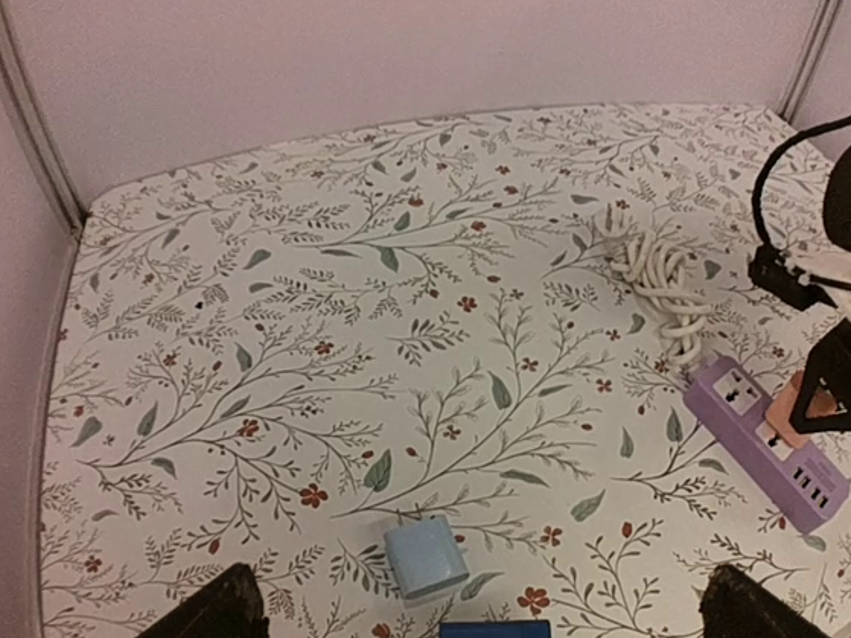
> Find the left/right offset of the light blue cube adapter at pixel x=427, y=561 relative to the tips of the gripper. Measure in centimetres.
That's 3.3 centimetres to the left.
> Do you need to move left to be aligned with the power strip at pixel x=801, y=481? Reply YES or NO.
NO
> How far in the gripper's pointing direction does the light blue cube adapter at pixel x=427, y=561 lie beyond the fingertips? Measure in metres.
Around 0.144 metres to go.
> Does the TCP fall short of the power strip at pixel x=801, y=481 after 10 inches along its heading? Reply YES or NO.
NO
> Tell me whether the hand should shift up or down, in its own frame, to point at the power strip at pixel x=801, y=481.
Move down.
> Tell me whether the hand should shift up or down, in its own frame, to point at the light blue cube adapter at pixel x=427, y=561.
It's down.
